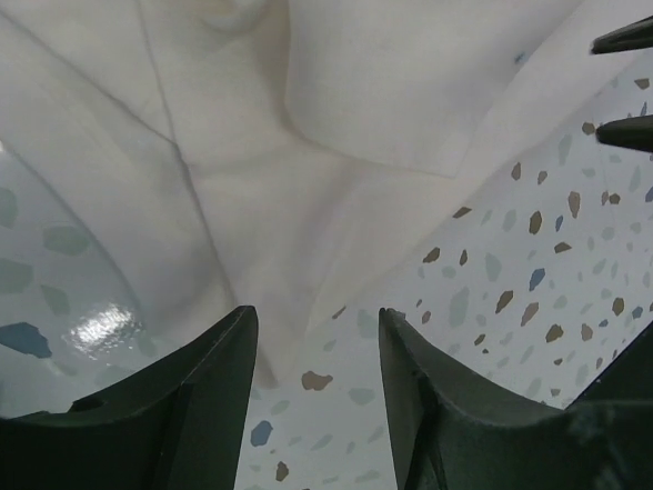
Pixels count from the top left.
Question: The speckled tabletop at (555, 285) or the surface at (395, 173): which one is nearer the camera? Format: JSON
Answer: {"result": "surface at (395, 173)"}

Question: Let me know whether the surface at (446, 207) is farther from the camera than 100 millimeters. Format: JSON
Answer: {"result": true}

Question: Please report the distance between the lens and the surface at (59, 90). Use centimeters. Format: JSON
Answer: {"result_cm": 17}

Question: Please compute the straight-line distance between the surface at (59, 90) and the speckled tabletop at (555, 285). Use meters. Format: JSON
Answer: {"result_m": 0.32}

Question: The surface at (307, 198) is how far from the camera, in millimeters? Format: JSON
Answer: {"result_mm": 217}

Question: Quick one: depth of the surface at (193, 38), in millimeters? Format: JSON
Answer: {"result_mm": 179}

